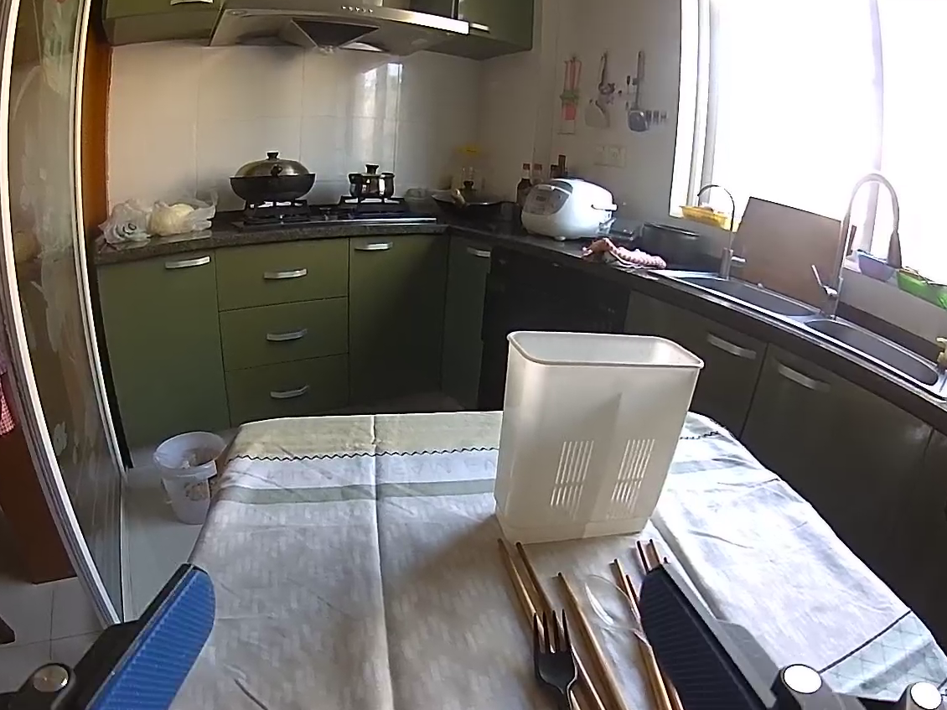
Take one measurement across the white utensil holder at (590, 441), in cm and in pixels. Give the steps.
Real size: about 16.6 cm
Edges: (587, 538), (606, 334)
Size in the image = sqrt((606 - 587)^2 + (538 - 334)^2) = 205 px
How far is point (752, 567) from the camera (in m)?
0.372
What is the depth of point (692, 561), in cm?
38.2
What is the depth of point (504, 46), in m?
1.812
